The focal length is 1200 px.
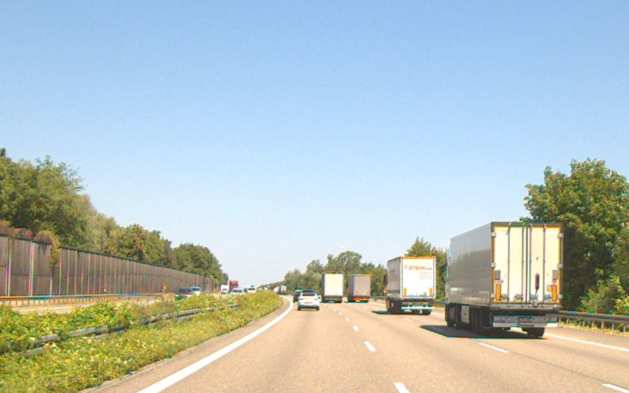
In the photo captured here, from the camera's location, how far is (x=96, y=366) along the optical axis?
20139 mm

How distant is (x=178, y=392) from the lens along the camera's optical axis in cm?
1804

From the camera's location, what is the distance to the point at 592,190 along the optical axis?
7051 cm

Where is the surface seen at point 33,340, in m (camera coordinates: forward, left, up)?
(20.07, 4.65, -2.29)

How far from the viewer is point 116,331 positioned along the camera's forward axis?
1130 inches

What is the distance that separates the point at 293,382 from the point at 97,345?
16.7ft

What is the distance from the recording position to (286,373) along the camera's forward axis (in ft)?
73.5

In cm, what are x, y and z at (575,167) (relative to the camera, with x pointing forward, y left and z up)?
(7064, -1550, 168)

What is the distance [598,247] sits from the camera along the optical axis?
67.9 meters

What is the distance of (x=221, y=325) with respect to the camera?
143 ft

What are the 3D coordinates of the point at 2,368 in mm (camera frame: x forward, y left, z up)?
(18169, 4660, -2460)

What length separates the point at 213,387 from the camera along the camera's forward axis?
63.2ft

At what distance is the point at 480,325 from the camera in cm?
4608

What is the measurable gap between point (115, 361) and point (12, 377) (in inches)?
179
